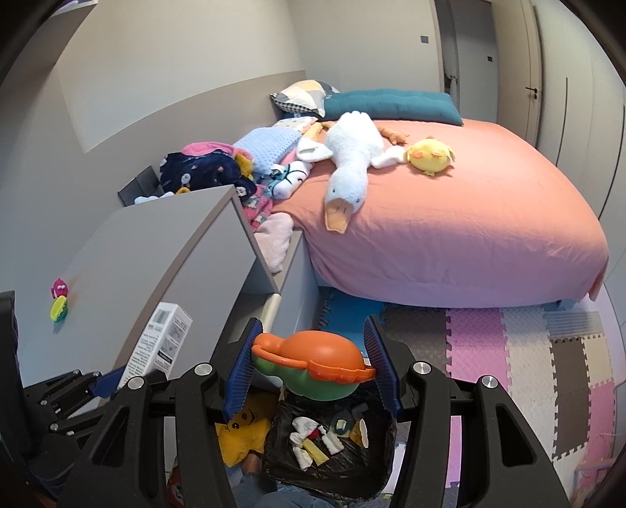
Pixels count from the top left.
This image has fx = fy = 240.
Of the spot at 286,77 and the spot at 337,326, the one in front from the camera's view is the spot at 337,326.
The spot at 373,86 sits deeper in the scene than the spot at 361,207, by 131.5 centimeters.
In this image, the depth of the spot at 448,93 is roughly 256.5 centimeters.
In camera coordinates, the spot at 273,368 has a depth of 8.8 centimeters.
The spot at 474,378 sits 68.6 centimeters from the camera.
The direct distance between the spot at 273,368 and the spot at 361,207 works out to 73.1 centimeters.
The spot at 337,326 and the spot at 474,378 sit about 62.7 centimeters from each other.
